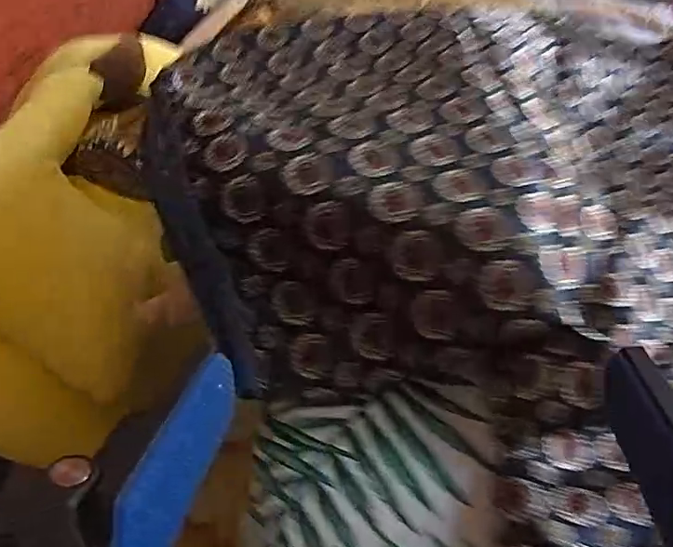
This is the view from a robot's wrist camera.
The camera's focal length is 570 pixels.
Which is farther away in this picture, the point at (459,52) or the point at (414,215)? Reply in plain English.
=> My answer is the point at (459,52).
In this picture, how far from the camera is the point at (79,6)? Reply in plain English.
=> About 73.4 cm.
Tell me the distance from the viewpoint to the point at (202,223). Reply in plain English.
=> That's 19.8 cm.
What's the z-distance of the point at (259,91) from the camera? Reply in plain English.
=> Close to 23.1 cm.
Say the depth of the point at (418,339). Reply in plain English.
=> Roughly 18.6 cm from the viewpoint.
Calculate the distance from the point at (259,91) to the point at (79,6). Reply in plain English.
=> About 69.3 cm, straight-line.
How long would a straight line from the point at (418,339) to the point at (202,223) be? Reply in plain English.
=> That's roughly 8.4 cm.
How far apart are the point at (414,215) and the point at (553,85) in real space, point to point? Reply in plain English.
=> roughly 14.1 cm
